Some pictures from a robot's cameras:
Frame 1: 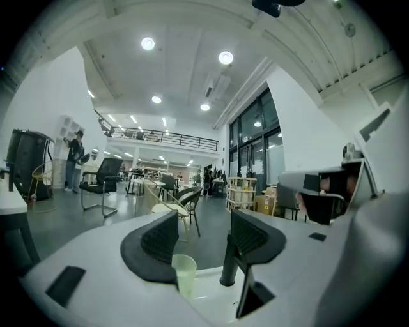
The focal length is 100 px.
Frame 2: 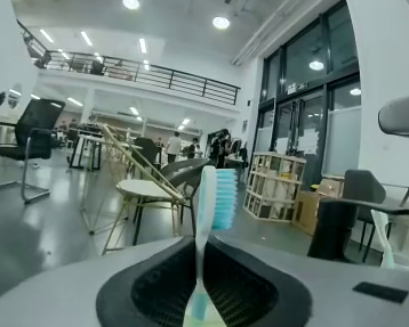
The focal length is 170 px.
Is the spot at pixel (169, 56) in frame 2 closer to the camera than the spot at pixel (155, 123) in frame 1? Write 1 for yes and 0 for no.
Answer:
1
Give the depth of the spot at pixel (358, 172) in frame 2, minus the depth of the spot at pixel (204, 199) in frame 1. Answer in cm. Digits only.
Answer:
-237
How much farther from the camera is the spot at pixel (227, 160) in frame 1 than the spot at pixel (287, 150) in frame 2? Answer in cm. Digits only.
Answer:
178
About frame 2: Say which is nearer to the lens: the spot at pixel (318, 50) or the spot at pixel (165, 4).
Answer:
spot at pixel (318, 50)
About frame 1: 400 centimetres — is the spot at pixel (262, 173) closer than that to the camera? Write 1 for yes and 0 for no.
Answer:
1
